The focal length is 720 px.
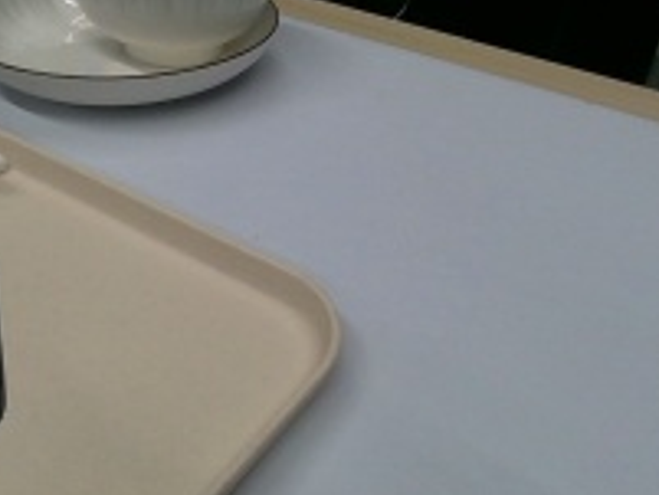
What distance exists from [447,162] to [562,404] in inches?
5.68

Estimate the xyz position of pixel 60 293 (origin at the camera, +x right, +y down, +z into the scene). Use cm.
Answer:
(-9.7, 1.7, 25.2)

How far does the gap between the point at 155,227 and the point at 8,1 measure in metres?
0.220

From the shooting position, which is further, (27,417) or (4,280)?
(4,280)

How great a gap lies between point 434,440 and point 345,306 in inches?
2.44

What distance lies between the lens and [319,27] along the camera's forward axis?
46.0cm

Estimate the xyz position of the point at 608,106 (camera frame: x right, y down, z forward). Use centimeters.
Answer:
(15.8, -8.1, 41.6)

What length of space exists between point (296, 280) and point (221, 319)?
3.0cm

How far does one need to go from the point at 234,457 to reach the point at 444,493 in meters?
0.060

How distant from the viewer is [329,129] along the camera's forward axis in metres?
0.362

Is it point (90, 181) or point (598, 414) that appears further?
point (90, 181)

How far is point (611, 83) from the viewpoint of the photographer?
44.1 centimetres

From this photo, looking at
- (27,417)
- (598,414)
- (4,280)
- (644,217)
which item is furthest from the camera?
(644,217)

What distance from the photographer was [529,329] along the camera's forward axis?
0.855 ft

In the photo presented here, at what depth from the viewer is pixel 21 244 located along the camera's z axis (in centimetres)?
27.1

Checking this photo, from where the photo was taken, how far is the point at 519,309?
0.268m

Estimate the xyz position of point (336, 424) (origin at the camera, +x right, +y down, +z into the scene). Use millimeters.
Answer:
(2, 54, 222)

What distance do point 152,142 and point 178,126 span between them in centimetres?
2.0

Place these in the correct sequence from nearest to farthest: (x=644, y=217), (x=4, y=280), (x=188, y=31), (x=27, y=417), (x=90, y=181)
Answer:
(x=27, y=417) < (x=4, y=280) < (x=90, y=181) < (x=644, y=217) < (x=188, y=31)

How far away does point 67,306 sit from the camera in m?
0.247

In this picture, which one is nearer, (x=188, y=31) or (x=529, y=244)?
(x=529, y=244)

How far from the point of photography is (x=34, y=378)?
22.2 centimetres

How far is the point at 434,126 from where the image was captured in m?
0.371
